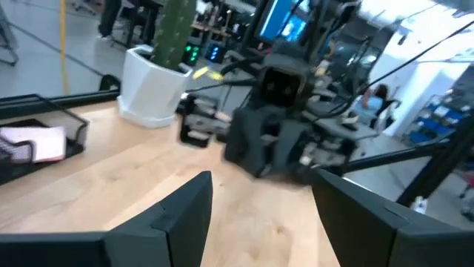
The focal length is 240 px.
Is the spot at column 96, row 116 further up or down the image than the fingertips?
up
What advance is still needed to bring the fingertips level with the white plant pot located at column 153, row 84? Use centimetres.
39.0
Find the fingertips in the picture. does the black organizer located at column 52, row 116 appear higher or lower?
higher
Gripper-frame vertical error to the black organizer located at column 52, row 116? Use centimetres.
down: 4.5
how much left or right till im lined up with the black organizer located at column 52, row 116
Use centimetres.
left: 31.1
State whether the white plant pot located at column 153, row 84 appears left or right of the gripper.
left
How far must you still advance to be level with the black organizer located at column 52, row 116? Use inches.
10.7
